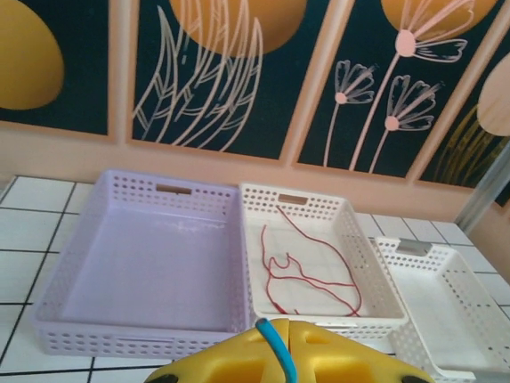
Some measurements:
Prompt: From the middle of the image, which direction, right or left, should a sideways sweep go so that it reaches the border having never met the white basket near <457, 337>?
Response: left

Prompt: If the robot shifts sideways to the camera's right, does it go away from or toward the lilac basket near <147, 282>?
Response: away from

